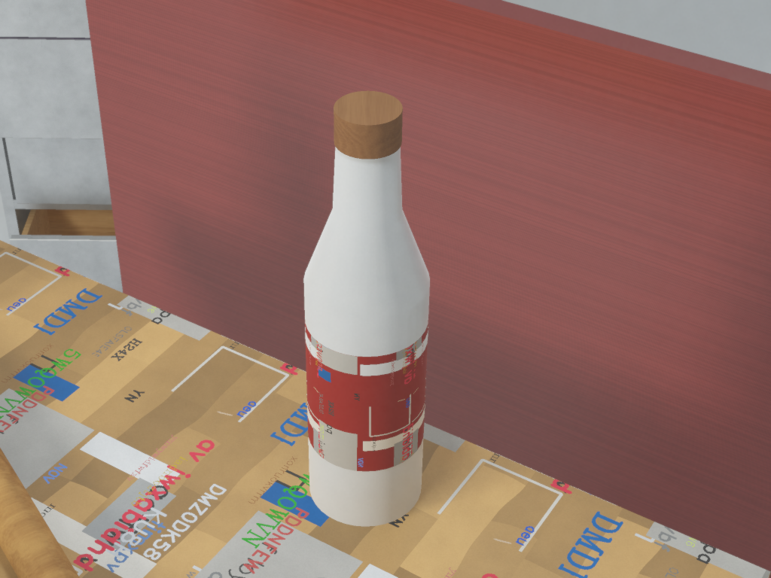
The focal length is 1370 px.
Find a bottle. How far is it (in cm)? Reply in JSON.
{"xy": [366, 327], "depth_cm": 62.9}
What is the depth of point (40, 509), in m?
0.716
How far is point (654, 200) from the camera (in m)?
0.872
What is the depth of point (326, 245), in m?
0.627
